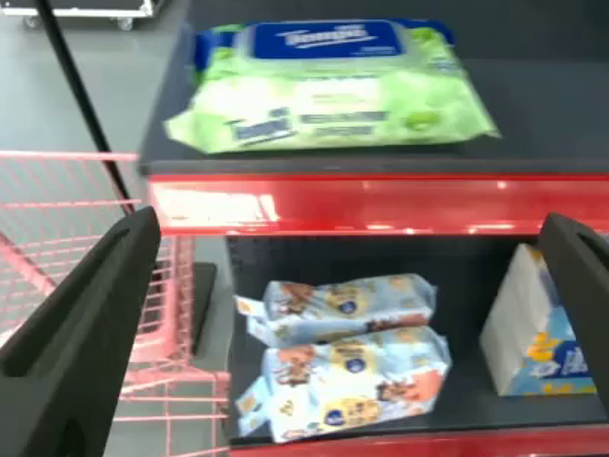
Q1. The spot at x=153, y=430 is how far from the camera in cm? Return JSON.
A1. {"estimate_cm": 114.5}

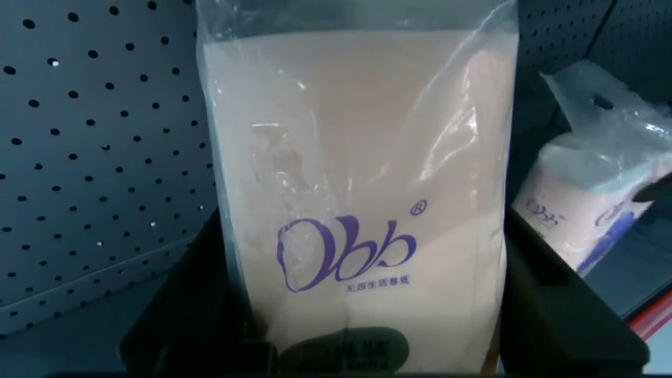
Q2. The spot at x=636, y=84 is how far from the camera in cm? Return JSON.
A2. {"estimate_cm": 69.4}

